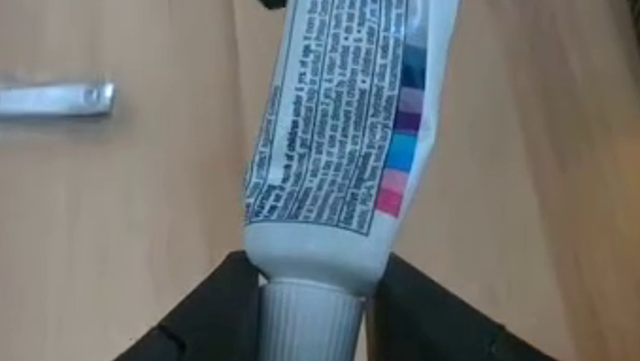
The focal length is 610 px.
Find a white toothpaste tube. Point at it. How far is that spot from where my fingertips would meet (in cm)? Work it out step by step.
Where the fingertips would meet: pixel (324, 274), depth ≈ 10.9 cm
White toothpaste tube: pixel (344, 91), depth ≈ 9.8 cm
Forward = object depth − fingertip depth = 9.8 − 10.9 = -1.1 cm
Right of the fingertips ≈ 0.2 cm
Down from the fingertips ≈ -3.1 cm
Total distance = √(forward² + right² + down²) = √((-1.1)² + 0.2² + (-3.1)²) = 3.3 cm
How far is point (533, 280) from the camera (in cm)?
22.1
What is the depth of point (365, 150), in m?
0.095
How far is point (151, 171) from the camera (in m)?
0.262
